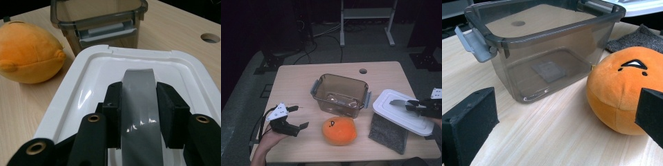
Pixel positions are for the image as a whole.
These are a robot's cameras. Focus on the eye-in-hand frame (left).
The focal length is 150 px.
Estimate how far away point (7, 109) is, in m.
0.283
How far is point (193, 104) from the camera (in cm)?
14.4
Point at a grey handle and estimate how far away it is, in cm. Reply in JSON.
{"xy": [138, 104], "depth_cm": 9.1}
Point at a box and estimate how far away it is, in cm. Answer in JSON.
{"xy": [99, 21], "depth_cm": 23.1}
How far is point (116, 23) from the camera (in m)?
0.241
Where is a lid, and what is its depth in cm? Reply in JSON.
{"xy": [92, 79], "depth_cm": 16.7}
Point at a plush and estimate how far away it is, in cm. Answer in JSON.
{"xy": [26, 52], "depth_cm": 25.5}
